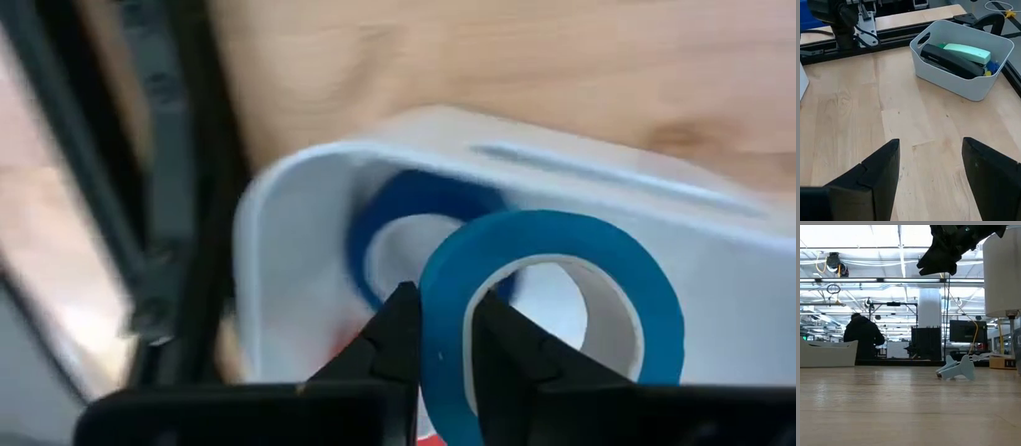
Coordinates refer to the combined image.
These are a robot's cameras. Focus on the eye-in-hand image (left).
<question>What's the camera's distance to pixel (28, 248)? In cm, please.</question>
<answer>23.7 centimeters, roughly.</answer>
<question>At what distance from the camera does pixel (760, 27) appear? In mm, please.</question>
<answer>113 millimeters or so.</answer>
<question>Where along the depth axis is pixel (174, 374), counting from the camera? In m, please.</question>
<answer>That's 0.138 meters.</answer>
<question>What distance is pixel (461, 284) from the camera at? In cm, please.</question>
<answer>I'd say 9.1 centimeters.</answer>
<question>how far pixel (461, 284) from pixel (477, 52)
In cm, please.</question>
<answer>roughly 8.4 centimeters</answer>
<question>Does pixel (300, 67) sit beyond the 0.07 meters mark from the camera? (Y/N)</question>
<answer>Y</answer>
